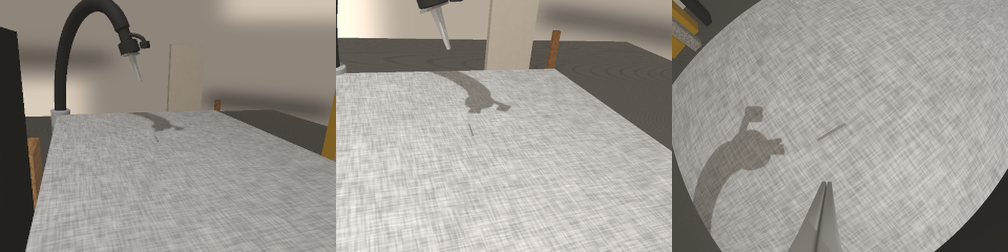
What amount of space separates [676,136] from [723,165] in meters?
0.254

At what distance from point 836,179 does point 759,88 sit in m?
0.264

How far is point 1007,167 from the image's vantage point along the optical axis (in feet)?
0.924

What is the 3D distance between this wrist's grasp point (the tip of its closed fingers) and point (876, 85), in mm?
274

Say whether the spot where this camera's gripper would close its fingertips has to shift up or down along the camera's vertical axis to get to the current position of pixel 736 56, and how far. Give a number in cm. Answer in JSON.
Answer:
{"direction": "up", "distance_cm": 23.3}

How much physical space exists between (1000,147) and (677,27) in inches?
110.42

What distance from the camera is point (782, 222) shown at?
0.992 feet

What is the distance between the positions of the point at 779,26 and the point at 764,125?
274mm

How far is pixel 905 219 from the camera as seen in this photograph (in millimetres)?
289

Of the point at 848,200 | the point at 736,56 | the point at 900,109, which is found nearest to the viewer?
the point at 848,200

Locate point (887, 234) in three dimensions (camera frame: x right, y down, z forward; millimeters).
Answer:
(98, 222, 286)

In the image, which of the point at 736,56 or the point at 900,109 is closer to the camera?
the point at 900,109

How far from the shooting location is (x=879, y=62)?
0.344 metres

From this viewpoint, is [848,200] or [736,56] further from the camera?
[736,56]

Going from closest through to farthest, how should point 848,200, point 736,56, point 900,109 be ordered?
point 848,200
point 900,109
point 736,56

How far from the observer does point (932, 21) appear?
1.172 feet

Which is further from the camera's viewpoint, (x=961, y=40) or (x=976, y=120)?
(x=961, y=40)

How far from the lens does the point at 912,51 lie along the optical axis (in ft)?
1.129

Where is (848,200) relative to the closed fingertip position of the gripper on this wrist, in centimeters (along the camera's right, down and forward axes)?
(2.4, 10.4, 19.7)

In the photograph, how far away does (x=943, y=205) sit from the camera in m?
0.286

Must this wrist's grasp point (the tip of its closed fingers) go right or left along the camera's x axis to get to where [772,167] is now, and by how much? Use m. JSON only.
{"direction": "left", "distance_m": 0.132}

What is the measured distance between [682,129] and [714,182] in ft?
0.708

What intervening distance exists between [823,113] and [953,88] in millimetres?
304

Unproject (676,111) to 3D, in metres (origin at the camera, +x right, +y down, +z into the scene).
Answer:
(-0.539, -0.047, 0.367)

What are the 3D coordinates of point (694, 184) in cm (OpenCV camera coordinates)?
(-40.8, 16.5, 32.6)

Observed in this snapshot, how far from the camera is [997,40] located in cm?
34.0

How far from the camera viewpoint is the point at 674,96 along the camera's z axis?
0.379 metres
